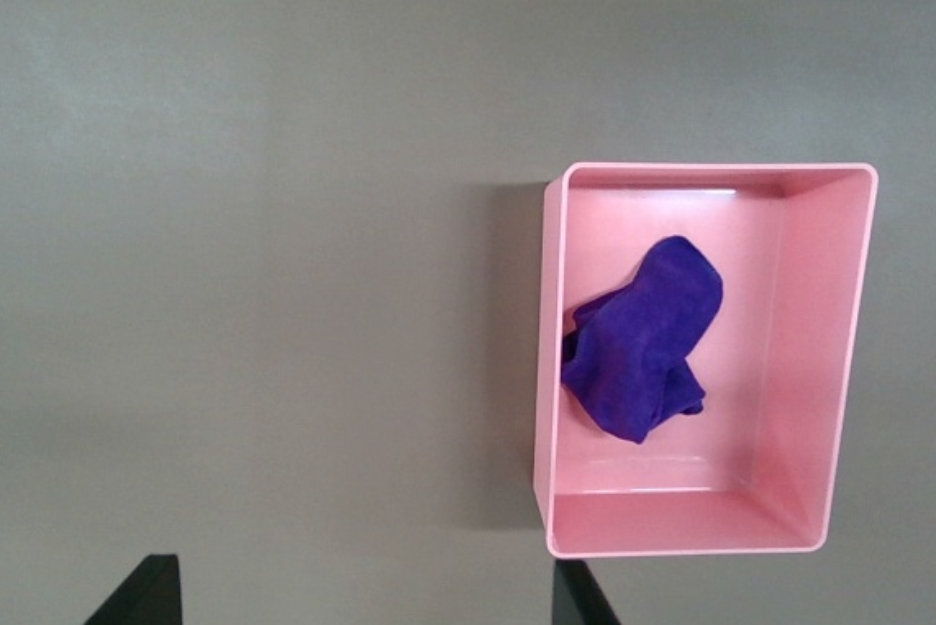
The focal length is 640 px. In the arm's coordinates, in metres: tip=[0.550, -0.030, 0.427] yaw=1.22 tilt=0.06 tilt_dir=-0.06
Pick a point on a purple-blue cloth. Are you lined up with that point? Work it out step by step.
Purple-blue cloth: at (625, 368)
Spot straight below the gripper: (390, 324)
Gap right in the image ≈ 0.205 m
Gap up in the image ≈ -0.035 m
Image right, in the arm's axes = (cos(yaw), sin(yaw)) = (cos(1.22), sin(1.22)) = (0.344, 0.939)
Image up, in the arm's axes = (-sin(yaw), cos(yaw)) = (-0.939, 0.344)
Move = gap right · image right + gap up · image up = 0.205 · (0.344, 0.939) + (-0.035) · (-0.939, 0.344) = (0.103, 0.180) m
New position = tip + move = (0.550, -0.030) + (0.103, 0.180) = (0.653, 0.150) m
Length of the move = √(0.103² + 0.180²) = 0.207 m
Lined up (within 0.02 m)? 0.207 ≥ 0.02, so no
